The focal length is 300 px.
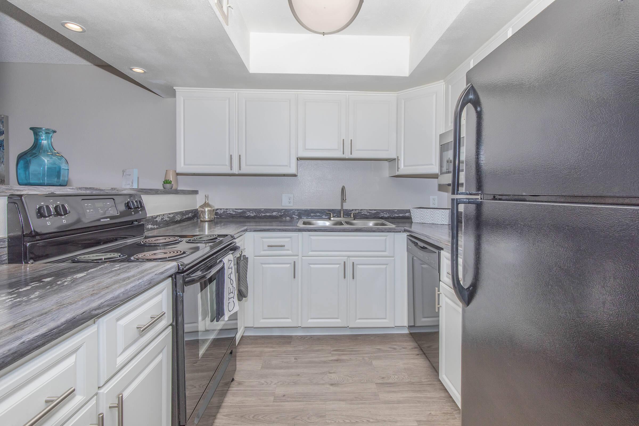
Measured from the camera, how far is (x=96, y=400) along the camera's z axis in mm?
717

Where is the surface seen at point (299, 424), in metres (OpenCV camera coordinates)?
(-0.10, 1.04, 1.50)

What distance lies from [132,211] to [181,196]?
1.08 metres

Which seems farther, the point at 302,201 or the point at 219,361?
the point at 302,201

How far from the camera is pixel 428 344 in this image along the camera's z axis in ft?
6.36

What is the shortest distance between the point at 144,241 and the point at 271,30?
179 cm

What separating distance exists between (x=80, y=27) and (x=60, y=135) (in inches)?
66.7

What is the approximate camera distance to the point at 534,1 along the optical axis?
4.77ft

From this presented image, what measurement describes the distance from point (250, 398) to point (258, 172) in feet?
5.67

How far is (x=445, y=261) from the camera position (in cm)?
169

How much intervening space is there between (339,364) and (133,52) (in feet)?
8.19

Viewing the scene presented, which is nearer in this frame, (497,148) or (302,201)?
(497,148)

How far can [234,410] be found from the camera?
1590mm

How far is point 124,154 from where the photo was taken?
2.99 meters

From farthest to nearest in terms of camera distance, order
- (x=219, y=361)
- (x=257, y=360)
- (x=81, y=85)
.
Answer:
(x=81, y=85)
(x=257, y=360)
(x=219, y=361)

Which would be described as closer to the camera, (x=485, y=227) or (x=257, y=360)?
(x=485, y=227)

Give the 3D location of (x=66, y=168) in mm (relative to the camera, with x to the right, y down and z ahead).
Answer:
(-1202, -209, 1440)

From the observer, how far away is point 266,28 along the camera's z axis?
228 centimetres

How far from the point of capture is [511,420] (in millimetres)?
735

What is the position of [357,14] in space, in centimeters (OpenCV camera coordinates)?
(14, -75, 115)

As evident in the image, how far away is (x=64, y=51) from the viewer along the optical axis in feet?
8.99

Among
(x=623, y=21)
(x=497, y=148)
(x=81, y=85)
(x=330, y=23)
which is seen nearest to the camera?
(x=623, y=21)

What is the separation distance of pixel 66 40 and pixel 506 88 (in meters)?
3.42
